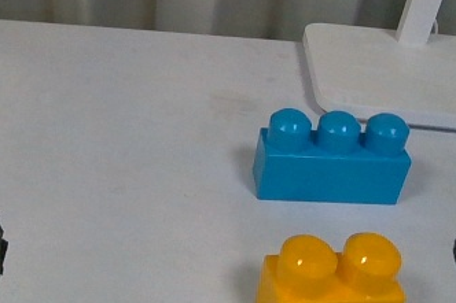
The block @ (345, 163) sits 27.4 centimetres from the gripper's fingertips.
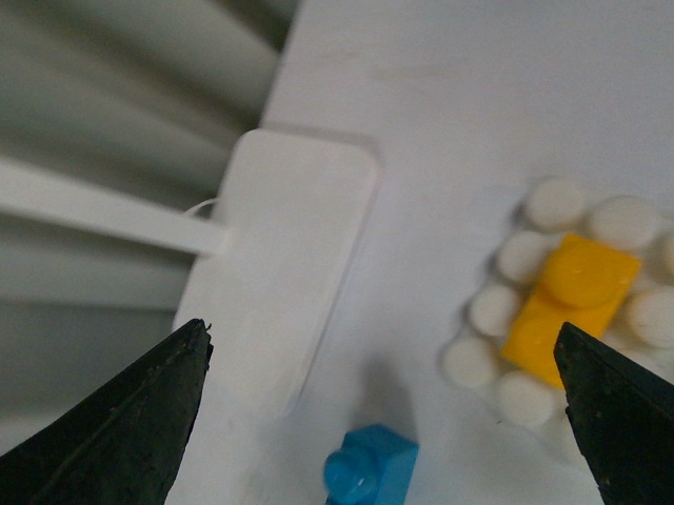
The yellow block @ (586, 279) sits 13.1 centimetres from the gripper's fingertips.
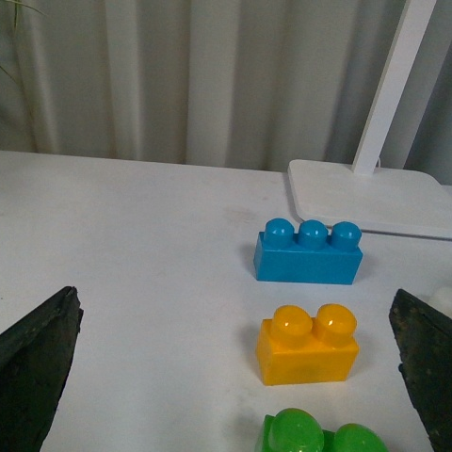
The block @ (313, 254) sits 27.1 centimetres from the gripper's fingertips.
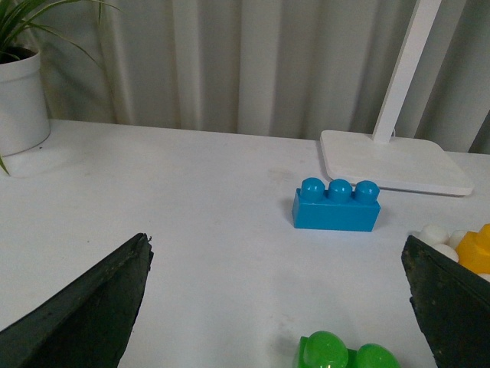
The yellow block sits 29.6 centimetres from the gripper's fingertips.
